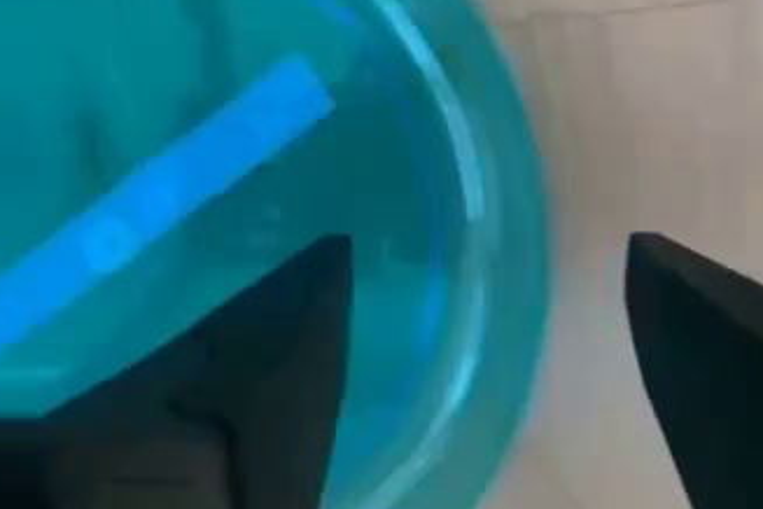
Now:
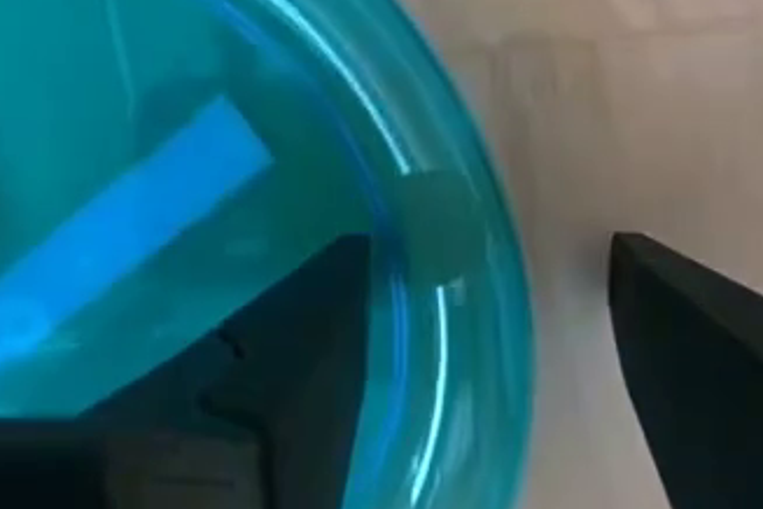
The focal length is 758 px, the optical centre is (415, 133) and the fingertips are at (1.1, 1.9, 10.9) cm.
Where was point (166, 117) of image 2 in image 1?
[246, 72]
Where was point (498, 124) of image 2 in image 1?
[523, 84]
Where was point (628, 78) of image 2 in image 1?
[628, 48]
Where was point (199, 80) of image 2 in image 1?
[282, 39]
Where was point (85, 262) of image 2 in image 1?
[147, 210]
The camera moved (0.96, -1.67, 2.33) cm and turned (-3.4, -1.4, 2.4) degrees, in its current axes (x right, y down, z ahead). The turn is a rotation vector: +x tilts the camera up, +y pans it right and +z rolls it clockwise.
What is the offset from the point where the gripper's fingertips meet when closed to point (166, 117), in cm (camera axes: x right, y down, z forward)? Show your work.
Match in image 1: (246, 72)
Lens distortion: small
With the camera's turn undone = (246, 72) rotated by (3.4, 1.4, -2.4) degrees = (261, 34)
Parallax in x = 261 − 166 = 95 px
Pixels from centre = 261 − 415 = -154 px
Depth = (focal length × move right − pixels from centre × move ahead) ÷ parallax = (758 × 0.96 − (-154) × 2.33) ÷ 95 = (727.68 − (-358.82)) ÷ 95 = 1086.5 ÷ 95 = 11.4 cm
Right of the camera = (x − centre x) × depth ÷ focal length = (166 − 415) × 11.4 ÷ 758 = -3.7 cm
Down from the camera = (y − centre y) × depth ÷ focal length = (117 − 133) × 11.4 ÷ 758 = -0.2 cm
From the fingertips = (right, down, depth) − fingertips = (-3.7, -0.2, 11.4) − (1.1, 1.9, 10.9) = (-4.8, -2.1, 0.5) cm
Between the fingers? maybe
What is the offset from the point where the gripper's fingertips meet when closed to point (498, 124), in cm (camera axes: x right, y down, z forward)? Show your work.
Match in image 1: (523, 84)
Lens distortion: small
With the camera's turn undone = (523, 84) rotated by (3.4, 1.4, -2.4) degrees = (540, 33)
Parallax in y = 33 − 124 = -91 px
Pixels from centre = 33 − 133 = -100 px
Depth = (focal length × move down − pixels from centre × move ahead) ÷ parallax = (758 × (-1.67) − (-100) × 2.33) ÷ (-91) = (-1265.86 − (-233)) ÷ (-91) = -1032.86 ÷ (-91) = 11.4 cm
Right of the camera = (x − centre x) × depth ÷ focal length = (498 − 415) × 11.4 ÷ 758 = 1.2 cm
Down from the camera = (y − centre y) × depth ÷ focal length = (124 − 133) × 11.4 ÷ 758 = -0.1 cm
From the fingertips = (right, down, depth) − fingertips = (1.2, -0.1, 11.4) − (1.1, 1.9, 10.9) = (0.1, -2.0, 0.5) cm
Between the fingers? maybe
